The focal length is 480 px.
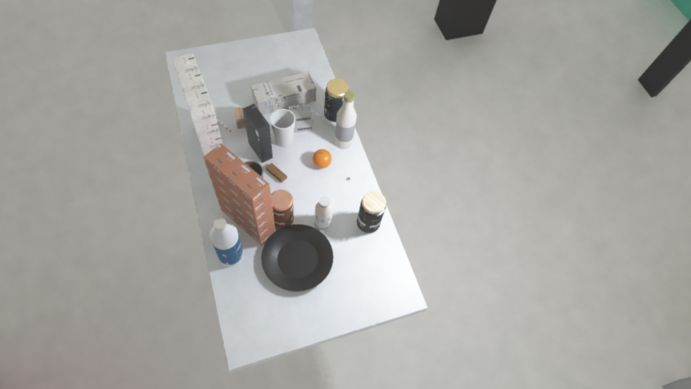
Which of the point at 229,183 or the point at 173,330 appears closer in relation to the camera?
the point at 229,183

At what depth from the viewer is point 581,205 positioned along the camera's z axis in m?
2.411

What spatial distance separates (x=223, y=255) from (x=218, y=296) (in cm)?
12.2

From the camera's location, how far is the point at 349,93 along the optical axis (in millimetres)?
1372

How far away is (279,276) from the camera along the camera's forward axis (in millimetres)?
1324

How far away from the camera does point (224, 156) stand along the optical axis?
117.7 centimetres

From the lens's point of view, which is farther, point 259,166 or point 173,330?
point 173,330

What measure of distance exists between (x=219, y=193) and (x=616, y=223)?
2007mm

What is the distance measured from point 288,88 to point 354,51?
52.89 inches

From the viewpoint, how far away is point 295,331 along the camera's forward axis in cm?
126.6

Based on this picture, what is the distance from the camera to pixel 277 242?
1.371 metres

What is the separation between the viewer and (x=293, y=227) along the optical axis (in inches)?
54.76

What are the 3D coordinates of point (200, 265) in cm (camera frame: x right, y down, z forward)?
(-63.8, 31.2, 210.7)

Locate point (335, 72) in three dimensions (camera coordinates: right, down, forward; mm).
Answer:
(-59, -690, 2712)

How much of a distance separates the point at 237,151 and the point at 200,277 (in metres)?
0.800

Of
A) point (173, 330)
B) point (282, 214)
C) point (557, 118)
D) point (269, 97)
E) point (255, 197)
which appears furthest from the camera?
point (557, 118)

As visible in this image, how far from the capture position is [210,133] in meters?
1.303
